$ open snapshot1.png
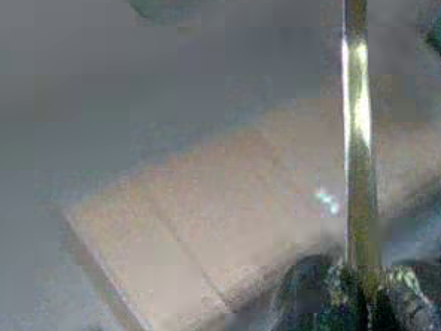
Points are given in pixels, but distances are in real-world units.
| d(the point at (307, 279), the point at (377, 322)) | 1.3 centimetres |
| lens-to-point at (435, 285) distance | 7.6 centimetres |
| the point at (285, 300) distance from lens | 8.2 centimetres |
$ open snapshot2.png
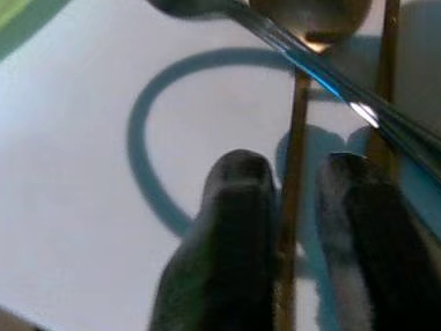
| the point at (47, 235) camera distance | 14.6 centimetres |
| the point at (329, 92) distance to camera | 13.8 centimetres |
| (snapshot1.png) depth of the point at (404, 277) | 8.1 centimetres |
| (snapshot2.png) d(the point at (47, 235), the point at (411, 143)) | 11.0 centimetres |
